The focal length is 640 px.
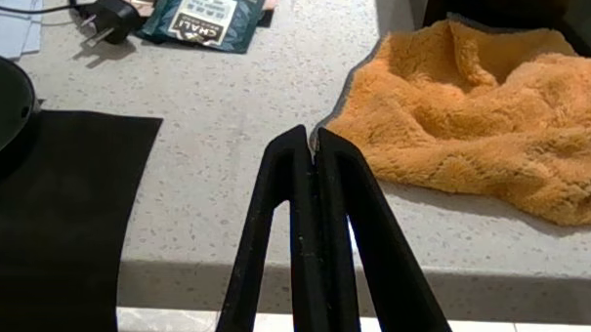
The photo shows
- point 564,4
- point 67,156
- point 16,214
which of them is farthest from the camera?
point 564,4

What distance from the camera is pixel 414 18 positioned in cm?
49.3

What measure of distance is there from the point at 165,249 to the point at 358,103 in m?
0.150

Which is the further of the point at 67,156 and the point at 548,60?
the point at 548,60

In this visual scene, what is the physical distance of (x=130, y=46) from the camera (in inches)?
17.75

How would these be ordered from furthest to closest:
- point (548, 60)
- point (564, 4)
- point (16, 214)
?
point (564, 4) > point (548, 60) > point (16, 214)

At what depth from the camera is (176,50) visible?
45.0 cm

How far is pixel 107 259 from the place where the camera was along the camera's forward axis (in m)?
0.305

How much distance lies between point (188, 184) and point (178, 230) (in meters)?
0.035

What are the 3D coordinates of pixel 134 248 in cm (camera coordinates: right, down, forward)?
(-7.9, 4.1, 31.0)

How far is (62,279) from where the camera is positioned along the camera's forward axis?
304 millimetres

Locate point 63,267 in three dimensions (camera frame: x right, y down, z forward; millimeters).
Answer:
(-112, 49, 304)

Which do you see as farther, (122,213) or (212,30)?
(212,30)

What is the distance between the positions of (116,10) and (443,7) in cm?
21.9

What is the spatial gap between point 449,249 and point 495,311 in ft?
0.128

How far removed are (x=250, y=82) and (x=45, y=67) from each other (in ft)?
0.448

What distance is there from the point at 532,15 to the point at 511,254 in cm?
19.8

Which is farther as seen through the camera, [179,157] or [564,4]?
[564,4]

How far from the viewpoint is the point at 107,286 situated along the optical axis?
0.304 meters

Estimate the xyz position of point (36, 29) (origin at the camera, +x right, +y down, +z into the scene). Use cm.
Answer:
(-18.6, -9.7, 45.7)

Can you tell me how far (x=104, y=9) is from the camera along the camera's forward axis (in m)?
0.432

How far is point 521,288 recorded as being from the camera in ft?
1.050

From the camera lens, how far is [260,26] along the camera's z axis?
1.588 ft
